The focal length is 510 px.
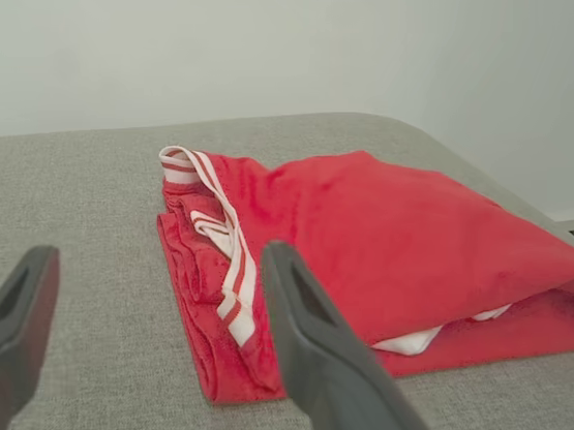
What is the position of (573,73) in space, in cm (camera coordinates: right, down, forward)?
(38.1, -19.0, 78.4)

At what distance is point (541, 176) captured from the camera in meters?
0.860

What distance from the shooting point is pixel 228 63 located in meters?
0.619

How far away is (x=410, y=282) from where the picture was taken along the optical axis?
9.74 inches

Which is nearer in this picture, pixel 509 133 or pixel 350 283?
pixel 350 283

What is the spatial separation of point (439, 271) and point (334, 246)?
4.8 cm

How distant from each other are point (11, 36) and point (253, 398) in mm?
507

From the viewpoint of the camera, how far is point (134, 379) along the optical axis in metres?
0.211

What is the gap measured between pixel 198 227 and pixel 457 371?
0.142m

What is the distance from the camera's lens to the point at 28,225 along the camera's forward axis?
28.8 centimetres

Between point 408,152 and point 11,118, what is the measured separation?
1.442 ft

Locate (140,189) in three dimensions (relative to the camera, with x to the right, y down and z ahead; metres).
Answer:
(-0.101, -0.018, 0.341)

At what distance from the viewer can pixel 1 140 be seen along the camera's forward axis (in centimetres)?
41.5

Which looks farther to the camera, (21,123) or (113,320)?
(21,123)

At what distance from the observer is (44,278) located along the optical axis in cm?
9.1

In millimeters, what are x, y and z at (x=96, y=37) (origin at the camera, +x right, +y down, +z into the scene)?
(-213, -202, 554)

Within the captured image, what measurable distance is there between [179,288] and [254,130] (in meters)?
0.258

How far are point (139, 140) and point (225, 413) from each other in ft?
0.942

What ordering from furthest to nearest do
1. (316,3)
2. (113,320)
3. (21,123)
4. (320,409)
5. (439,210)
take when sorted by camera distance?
(316,3), (21,123), (439,210), (113,320), (320,409)

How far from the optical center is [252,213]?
0.285 metres

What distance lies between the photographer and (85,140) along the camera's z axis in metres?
0.424

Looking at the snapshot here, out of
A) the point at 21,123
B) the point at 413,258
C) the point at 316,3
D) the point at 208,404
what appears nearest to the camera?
the point at 208,404

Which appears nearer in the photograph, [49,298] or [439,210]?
[49,298]
